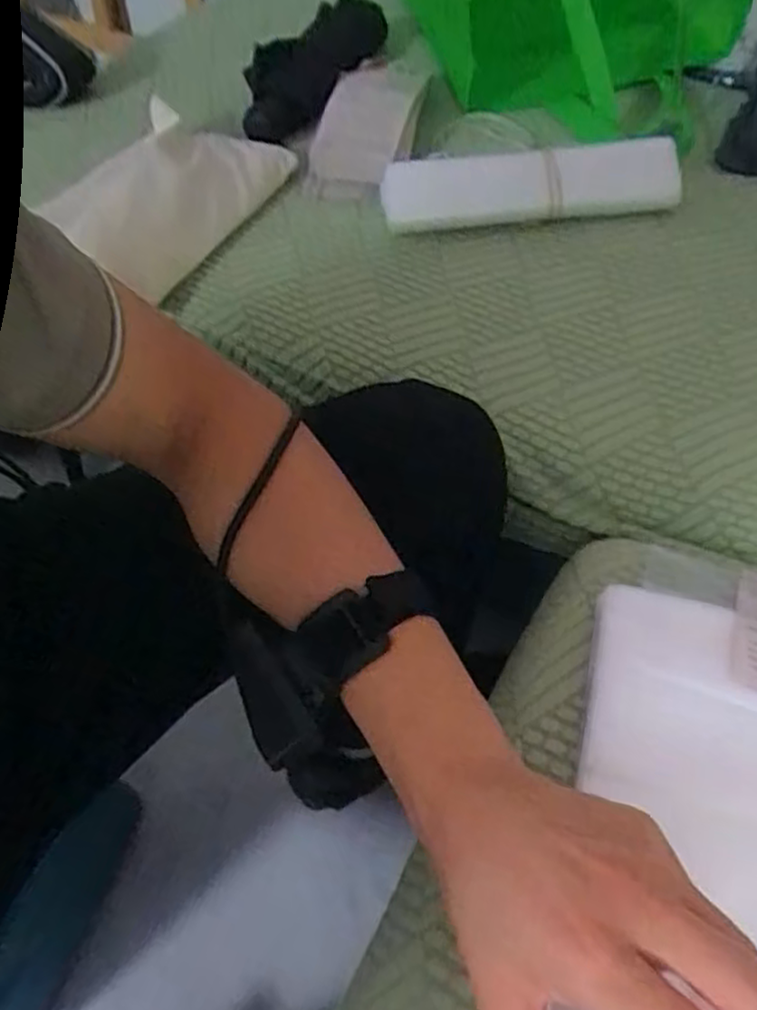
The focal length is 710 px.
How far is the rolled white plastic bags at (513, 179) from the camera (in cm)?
61.8
